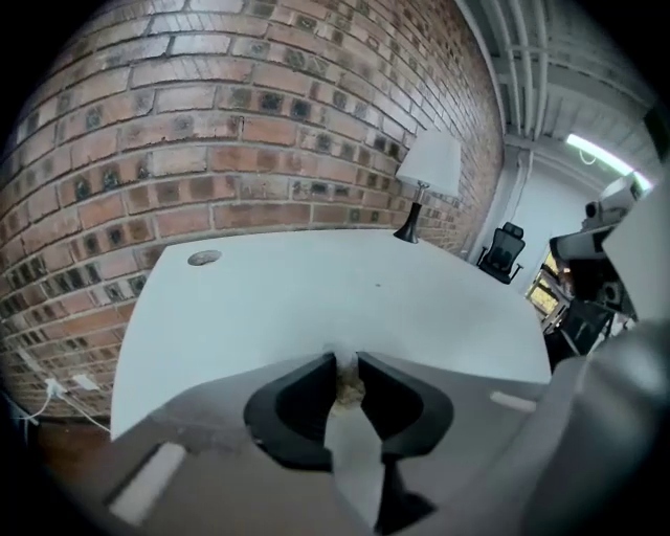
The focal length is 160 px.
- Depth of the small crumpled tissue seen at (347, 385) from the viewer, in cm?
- Roughly 9.8 cm.
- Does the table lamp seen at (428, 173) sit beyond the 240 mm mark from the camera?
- Yes.
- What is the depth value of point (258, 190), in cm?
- Roughly 29.9 cm.
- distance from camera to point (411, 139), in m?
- Roughly 0.456 m.
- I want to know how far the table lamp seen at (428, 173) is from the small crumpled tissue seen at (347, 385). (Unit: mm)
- Roughly 517 mm.
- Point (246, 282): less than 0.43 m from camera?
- Yes.
